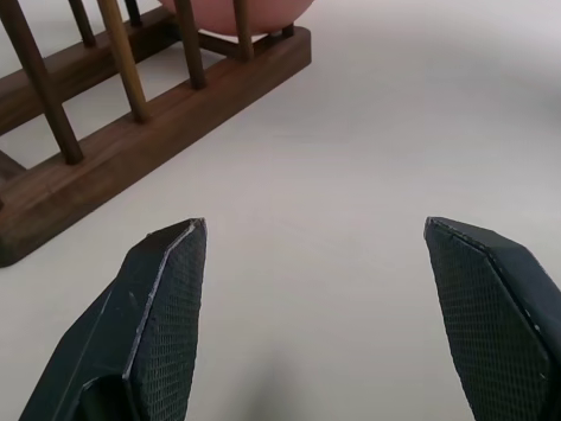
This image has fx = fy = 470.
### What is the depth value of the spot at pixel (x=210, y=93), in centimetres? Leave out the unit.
23.7

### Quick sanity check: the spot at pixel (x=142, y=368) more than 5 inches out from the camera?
No.

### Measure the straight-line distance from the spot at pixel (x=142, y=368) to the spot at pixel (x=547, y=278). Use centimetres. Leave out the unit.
6.1

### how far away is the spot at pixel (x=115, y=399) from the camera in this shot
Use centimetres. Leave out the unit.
6.1

